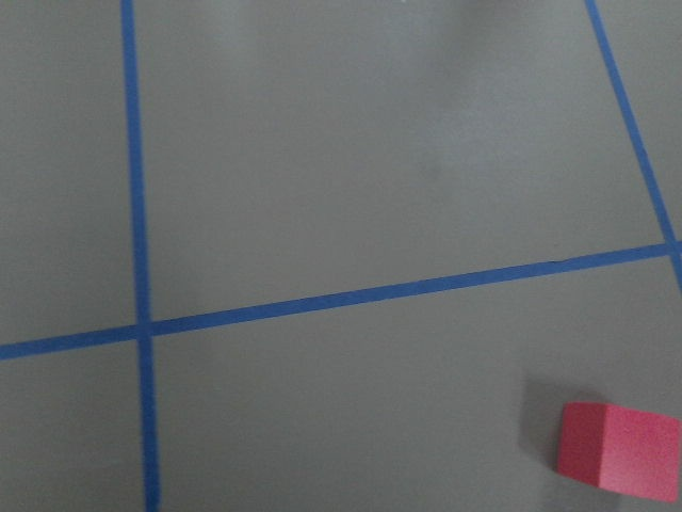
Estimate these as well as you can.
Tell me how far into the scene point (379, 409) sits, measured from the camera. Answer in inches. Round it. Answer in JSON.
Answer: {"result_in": 14}
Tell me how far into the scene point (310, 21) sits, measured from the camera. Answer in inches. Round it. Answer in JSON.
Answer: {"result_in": 16}
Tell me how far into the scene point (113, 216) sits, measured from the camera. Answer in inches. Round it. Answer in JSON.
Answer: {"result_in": 14}
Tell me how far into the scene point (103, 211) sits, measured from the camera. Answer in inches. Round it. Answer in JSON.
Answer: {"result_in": 14}
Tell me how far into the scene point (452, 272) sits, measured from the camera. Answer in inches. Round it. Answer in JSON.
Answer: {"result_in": 15}
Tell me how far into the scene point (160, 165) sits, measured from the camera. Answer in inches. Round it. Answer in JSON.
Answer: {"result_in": 15}
